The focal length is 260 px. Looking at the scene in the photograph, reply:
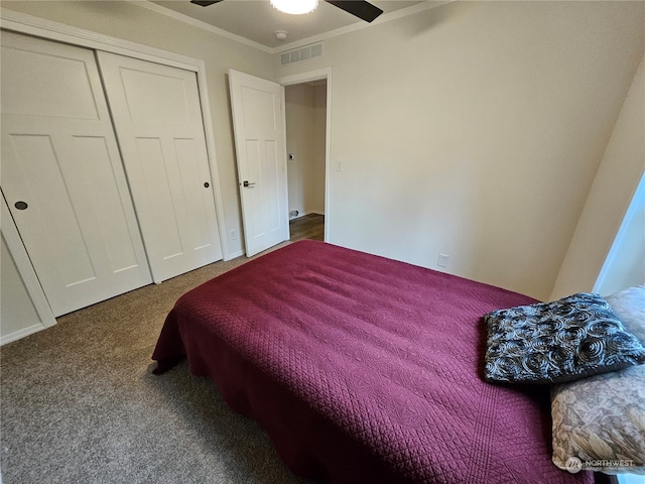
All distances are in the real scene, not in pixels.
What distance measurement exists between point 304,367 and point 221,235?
240cm

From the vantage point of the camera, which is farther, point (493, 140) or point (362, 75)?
point (362, 75)

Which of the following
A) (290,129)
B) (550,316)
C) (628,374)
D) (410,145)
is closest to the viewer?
(628,374)

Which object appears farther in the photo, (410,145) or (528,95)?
(410,145)

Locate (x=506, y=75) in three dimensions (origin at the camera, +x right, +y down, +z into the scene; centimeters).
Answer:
(132, -120, 185)

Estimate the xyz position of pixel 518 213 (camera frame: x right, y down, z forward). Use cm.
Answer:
(153, -22, 201)

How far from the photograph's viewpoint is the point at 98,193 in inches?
81.6

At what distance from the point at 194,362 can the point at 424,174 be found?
2.28 m

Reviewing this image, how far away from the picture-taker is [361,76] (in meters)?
2.48

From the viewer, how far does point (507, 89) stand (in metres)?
1.87

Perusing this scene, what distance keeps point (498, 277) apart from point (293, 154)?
372 cm

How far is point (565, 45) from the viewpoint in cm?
163

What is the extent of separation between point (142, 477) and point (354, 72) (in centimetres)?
320

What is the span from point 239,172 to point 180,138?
2.08ft

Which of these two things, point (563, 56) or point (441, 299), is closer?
point (441, 299)

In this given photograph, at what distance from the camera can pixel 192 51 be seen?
2395 mm

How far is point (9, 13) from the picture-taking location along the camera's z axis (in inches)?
60.1

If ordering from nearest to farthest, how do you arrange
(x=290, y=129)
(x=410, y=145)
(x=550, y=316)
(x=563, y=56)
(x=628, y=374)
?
(x=628, y=374)
(x=550, y=316)
(x=563, y=56)
(x=410, y=145)
(x=290, y=129)

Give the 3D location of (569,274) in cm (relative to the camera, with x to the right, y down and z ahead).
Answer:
(171, 23, 178)

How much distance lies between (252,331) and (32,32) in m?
2.33

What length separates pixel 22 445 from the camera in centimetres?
120

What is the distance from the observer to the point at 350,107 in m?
2.63

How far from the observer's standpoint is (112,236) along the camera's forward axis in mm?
2205
